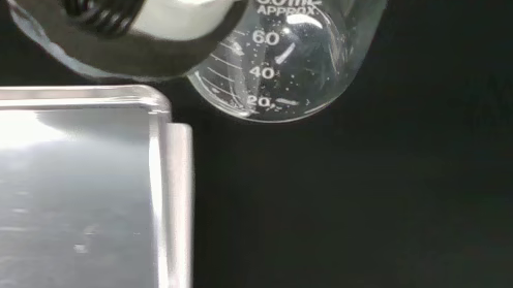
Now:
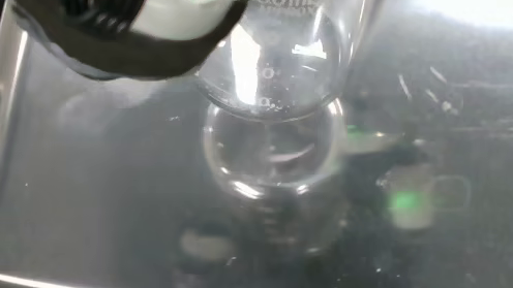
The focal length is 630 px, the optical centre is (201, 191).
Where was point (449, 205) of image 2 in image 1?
out of view
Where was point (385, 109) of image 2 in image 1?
[42, 251]
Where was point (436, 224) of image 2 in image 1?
out of view
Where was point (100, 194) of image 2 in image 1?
out of view
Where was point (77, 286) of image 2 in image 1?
out of view
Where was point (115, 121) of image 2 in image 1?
out of view
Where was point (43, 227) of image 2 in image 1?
out of view
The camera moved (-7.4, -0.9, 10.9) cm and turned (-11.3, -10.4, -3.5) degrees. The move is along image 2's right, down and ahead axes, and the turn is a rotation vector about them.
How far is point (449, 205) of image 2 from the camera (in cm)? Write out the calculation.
Match in image 1: out of view, so can't triangulate
Estimated depth ~ 17.8 cm
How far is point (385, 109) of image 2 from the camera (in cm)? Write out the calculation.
Match in image 1: (42, 251)
Lens distortion: small
Without the rotation = (42, 251) rotated by (11.3, 10.4, 3.5) degrees = (160, 120)
Parallax in x = 160 - 385 = -225 px
Pixels from centre = 160 - 201 = -41 px
Depth = (focal length * move right - pixels from centre * move ahead) / parallax = (630 * (-7.4) - (-41) * 10.9) / (-225) = (-4662 - (-446.9)) / (-225) = -4215.1 / (-225) = 18.7 cm
